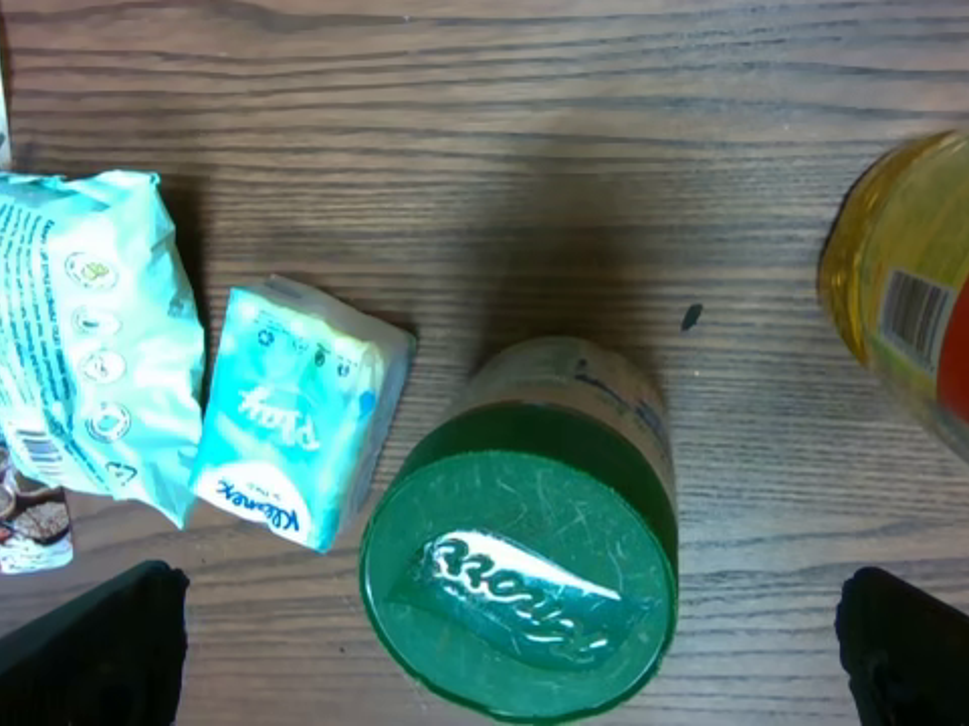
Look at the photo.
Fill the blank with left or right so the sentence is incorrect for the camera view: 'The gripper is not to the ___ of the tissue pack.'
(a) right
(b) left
a

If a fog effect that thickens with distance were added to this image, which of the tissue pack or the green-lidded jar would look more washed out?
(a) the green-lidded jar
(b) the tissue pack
b

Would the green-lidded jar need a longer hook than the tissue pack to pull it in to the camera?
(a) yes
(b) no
b

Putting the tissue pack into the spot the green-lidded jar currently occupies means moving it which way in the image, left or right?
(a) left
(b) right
b

